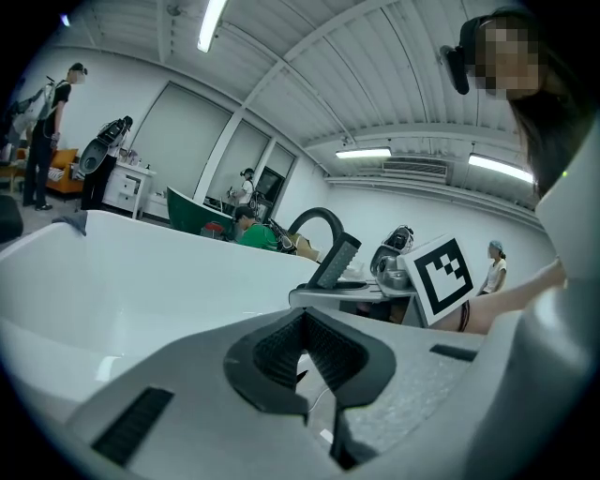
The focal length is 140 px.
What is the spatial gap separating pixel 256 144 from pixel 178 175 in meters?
1.833

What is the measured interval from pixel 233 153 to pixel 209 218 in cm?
166.1

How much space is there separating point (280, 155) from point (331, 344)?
397.0 centimetres

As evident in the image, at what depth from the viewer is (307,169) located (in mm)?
3731

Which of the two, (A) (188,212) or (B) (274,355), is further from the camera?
(A) (188,212)

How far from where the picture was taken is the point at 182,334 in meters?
0.612

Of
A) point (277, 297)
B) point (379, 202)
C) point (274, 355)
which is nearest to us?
point (274, 355)

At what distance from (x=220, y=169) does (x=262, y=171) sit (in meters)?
0.995

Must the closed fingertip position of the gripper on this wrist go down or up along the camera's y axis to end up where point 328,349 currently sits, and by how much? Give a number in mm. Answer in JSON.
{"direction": "down", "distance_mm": 33}

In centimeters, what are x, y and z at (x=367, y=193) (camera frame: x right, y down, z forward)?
(181.4, -122.6, 354.3)

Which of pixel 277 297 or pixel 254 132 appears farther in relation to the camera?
pixel 254 132

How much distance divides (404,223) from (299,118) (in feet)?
10.732

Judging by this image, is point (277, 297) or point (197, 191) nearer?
point (277, 297)

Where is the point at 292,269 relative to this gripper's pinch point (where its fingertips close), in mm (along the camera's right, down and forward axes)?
(-78, 212, 1081)

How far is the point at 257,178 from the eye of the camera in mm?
3050

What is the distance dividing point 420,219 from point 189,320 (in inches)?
155.92

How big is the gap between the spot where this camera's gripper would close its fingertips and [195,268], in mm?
806

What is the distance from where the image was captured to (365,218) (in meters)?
3.517

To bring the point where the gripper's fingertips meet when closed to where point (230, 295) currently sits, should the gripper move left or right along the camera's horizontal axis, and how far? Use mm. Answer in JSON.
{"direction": "left", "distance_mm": 463}

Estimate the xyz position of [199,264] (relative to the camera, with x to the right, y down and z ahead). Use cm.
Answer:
(-55.9, 14.4, 67.3)

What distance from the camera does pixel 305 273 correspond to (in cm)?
128.6

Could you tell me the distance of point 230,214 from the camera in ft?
10.124

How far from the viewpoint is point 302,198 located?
390.0cm

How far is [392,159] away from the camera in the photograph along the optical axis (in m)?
2.446

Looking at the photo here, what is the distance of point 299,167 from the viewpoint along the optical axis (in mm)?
3557

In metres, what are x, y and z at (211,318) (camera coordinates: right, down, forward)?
(-0.575, 0.512, 0.749)

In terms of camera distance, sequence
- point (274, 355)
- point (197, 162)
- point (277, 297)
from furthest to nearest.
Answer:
point (197, 162) → point (277, 297) → point (274, 355)
